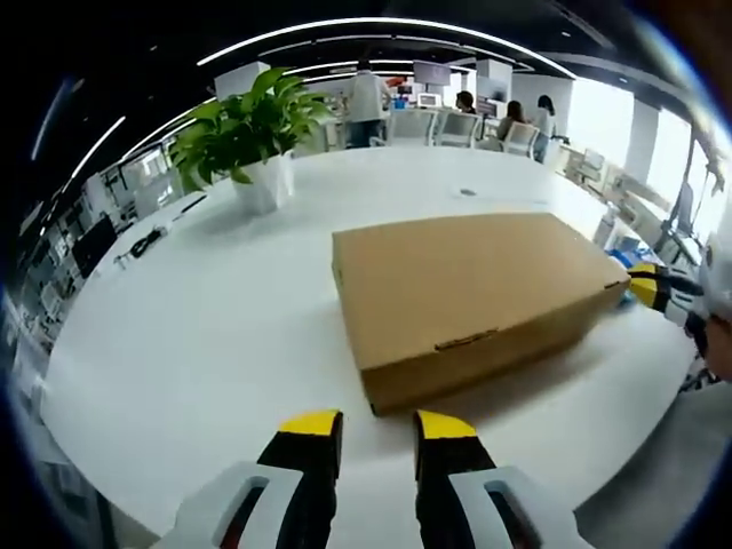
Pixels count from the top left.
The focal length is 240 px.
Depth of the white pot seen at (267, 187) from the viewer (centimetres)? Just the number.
44.8
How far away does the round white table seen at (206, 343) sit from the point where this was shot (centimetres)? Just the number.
25.4
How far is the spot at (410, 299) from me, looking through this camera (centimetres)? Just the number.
16.8
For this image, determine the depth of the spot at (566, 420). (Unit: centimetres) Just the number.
16.8
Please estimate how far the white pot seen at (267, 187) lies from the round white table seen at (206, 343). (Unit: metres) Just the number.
0.362
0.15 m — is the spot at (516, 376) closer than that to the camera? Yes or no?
No.
